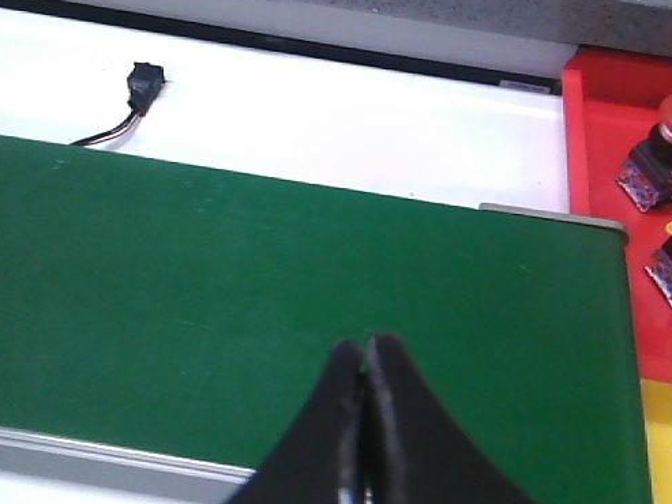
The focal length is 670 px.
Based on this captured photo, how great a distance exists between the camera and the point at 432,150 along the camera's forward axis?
46.3 centimetres

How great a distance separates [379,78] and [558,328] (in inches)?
10.24

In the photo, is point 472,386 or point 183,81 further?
point 183,81

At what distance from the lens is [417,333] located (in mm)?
311

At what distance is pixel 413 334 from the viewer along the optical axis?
0.31 metres

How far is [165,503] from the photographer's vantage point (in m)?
0.34

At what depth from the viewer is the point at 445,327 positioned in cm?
31.3

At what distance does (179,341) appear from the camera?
30.5 centimetres

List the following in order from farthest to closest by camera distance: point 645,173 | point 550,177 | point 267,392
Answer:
point 550,177 > point 645,173 > point 267,392

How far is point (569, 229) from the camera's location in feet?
1.13

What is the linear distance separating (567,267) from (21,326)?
0.26 m

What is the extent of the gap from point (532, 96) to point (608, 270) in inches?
8.11

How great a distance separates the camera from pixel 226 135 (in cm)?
46.3

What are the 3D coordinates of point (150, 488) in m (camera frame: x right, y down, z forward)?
(-0.085, 0.109, 0.323)

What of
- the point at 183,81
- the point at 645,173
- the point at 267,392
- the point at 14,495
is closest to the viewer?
the point at 267,392

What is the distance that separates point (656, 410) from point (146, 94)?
37.6 centimetres

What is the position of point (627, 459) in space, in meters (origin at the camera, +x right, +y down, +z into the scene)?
(0.121, 0.086, 0.284)

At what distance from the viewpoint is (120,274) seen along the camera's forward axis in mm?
321

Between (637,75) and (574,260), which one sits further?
(637,75)

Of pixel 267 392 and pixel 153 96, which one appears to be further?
pixel 153 96

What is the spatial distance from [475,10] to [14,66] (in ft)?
1.09

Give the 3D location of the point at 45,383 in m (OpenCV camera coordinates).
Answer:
(-0.121, 0.055, 0.292)

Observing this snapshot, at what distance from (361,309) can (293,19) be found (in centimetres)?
27.7
